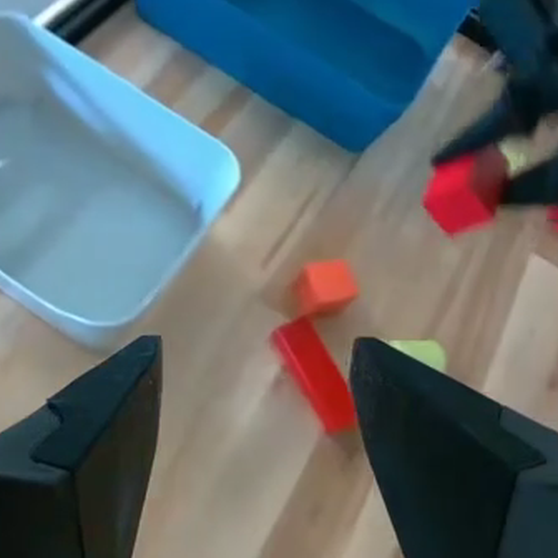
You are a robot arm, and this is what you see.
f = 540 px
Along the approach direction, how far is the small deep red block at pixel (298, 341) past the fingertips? 22.2cm
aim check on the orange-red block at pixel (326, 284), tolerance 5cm no
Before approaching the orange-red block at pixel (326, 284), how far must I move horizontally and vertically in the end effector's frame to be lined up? right: 6.1cm, down: 7.5cm
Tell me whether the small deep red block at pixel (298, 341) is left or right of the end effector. right
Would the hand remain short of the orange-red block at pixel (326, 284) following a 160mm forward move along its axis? yes
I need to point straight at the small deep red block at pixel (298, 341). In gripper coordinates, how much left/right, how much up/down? right: 4.2cm, down: 10.9cm
